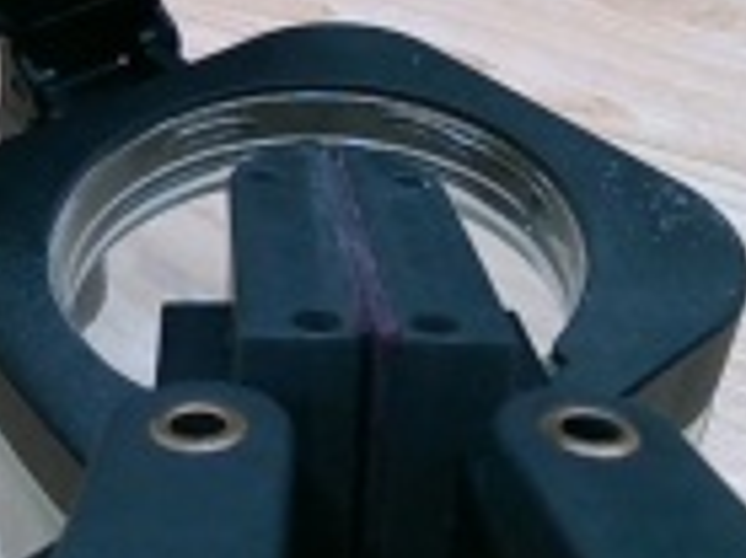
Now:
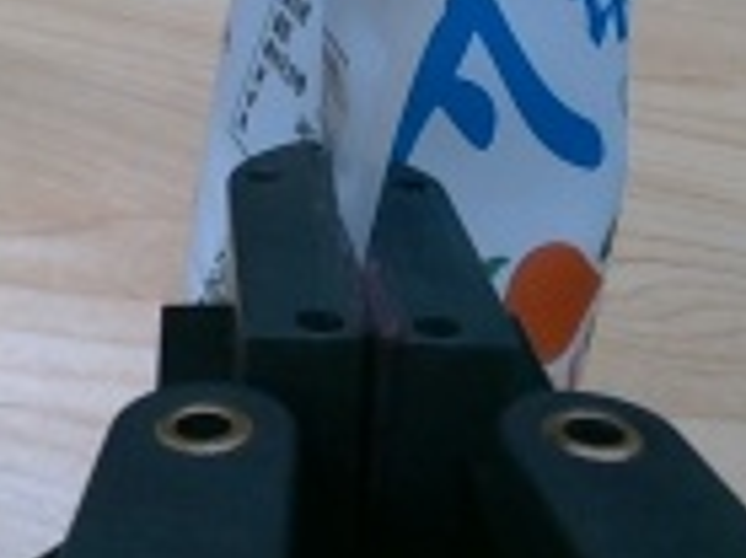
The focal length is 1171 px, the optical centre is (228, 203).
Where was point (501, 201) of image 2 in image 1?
out of view
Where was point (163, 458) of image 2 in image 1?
on the gripper
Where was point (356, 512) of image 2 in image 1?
on the gripper
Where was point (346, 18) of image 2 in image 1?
out of view
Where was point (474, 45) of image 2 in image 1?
out of view
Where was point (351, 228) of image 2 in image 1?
on the gripper
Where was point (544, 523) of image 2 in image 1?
on the gripper
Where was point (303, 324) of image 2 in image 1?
on the gripper
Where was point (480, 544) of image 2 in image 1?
on the gripper
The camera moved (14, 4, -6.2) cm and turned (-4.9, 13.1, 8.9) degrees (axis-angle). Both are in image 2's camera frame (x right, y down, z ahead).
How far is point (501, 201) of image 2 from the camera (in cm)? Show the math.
In image 1: out of view, so can't triangulate
Estimated depth ≈ 11.8 cm
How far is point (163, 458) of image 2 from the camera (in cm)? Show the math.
In image 1: it moves with the camera, so can't triangulate
Estimated depth ≈ 7.0 cm
